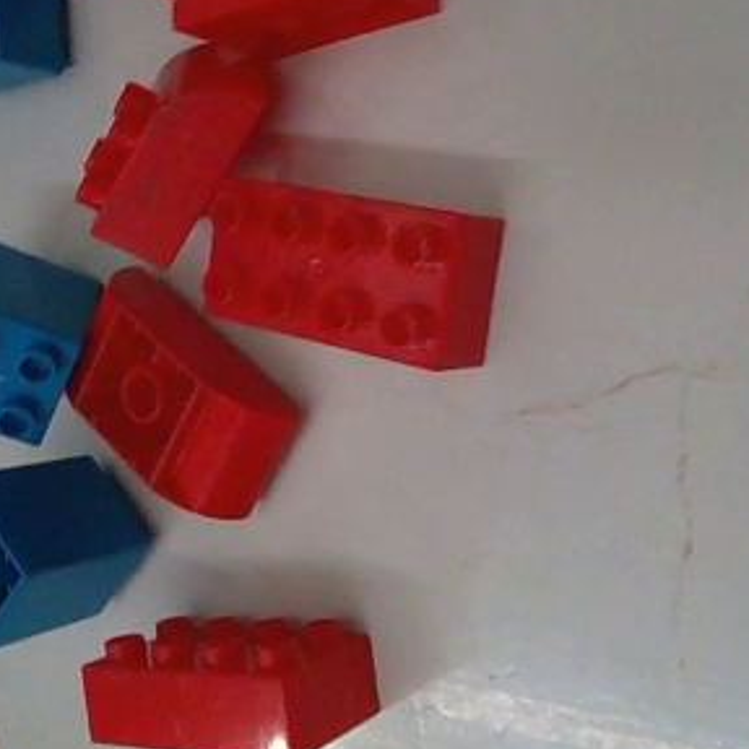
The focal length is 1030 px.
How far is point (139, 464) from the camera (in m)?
0.240
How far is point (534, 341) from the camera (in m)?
0.212
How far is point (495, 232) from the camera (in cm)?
21.0
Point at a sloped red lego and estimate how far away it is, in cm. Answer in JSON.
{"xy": [232, 687], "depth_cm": 21.7}
